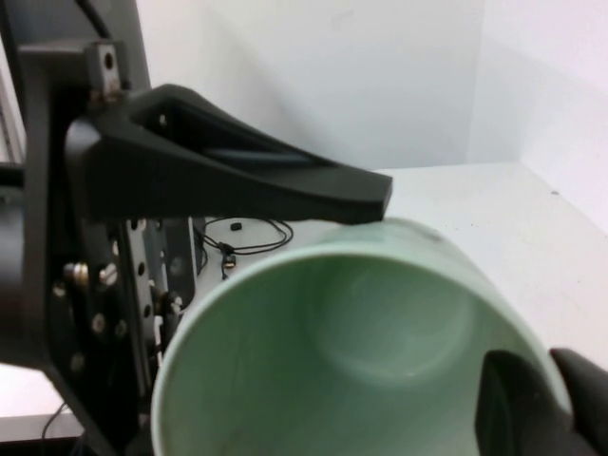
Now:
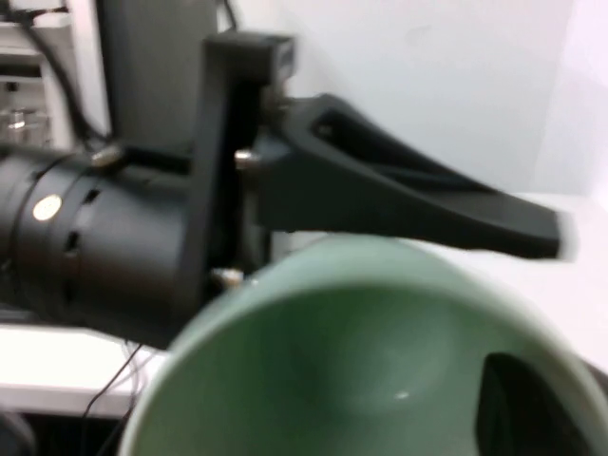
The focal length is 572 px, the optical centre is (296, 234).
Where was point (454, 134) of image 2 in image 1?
[388, 117]
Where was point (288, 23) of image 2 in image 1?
[215, 21]
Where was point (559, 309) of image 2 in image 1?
[497, 274]
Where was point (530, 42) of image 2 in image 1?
[449, 21]
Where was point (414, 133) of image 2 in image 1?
[350, 120]
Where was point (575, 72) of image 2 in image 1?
[494, 46]
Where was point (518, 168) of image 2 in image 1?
[453, 144]
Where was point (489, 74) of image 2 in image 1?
[414, 56]
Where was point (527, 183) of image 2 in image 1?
[463, 157]
